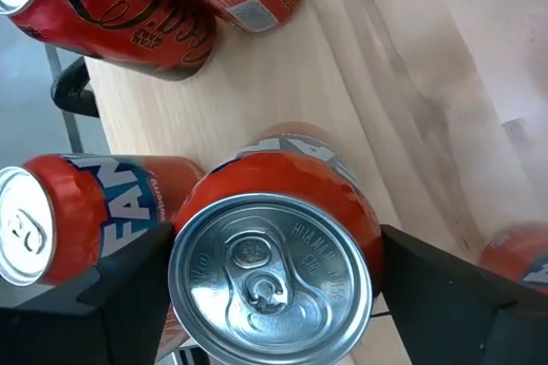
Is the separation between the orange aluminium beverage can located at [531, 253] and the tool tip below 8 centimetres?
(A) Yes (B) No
(B)
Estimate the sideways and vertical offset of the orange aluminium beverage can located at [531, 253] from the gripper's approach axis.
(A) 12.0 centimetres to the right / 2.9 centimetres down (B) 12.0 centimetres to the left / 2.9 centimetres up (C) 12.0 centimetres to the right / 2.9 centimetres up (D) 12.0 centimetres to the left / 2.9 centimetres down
(A)
